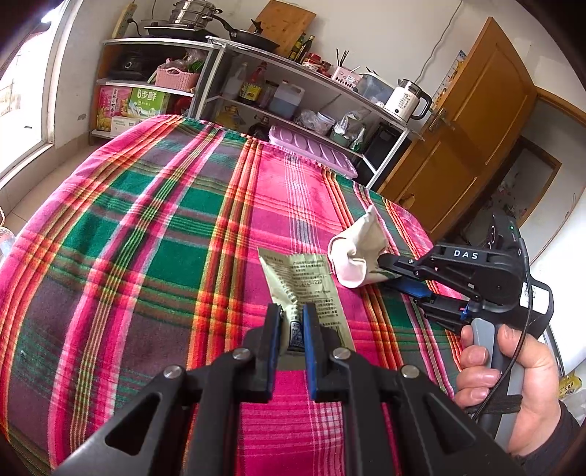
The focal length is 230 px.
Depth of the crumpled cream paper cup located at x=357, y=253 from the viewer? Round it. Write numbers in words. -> Eighteen centimetres
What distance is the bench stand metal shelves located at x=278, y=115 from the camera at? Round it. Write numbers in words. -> One hundred sixteen centimetres
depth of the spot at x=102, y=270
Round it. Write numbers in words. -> Eleven centimetres
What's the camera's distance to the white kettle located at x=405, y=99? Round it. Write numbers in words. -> Eighty-three centimetres
